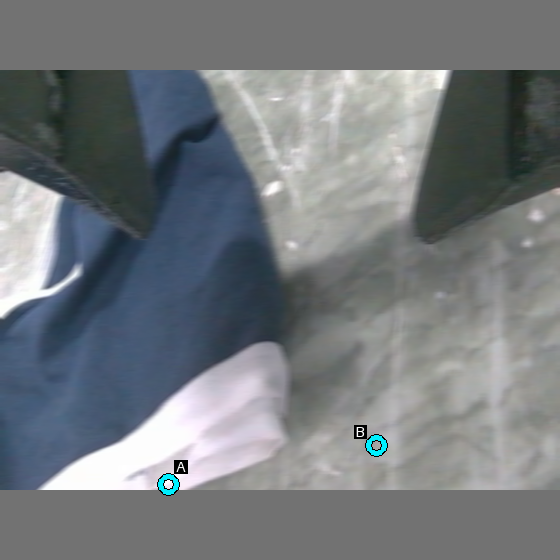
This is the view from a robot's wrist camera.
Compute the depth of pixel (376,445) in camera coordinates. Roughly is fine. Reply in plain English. 0.14 meters, roughly.
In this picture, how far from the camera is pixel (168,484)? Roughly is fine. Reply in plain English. Roughly 0.16 meters from the viewpoint.
